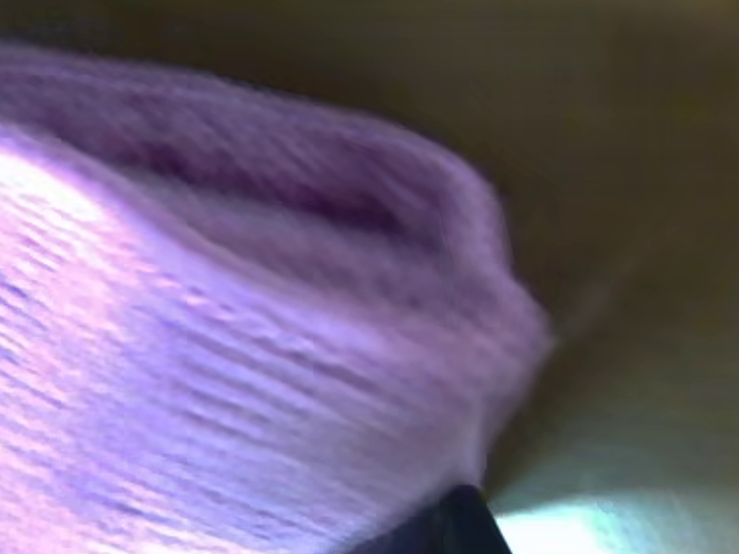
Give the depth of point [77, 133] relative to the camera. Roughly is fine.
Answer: Roughly 10 cm
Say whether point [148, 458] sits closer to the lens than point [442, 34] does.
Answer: No
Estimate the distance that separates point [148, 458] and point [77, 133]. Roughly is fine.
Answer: Roughly 5 cm
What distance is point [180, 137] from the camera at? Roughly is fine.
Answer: Roughly 9 cm
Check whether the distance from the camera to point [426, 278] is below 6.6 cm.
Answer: No
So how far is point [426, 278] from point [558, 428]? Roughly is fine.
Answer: Roughly 3 cm
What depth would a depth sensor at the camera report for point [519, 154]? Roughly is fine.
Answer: Roughly 8 cm
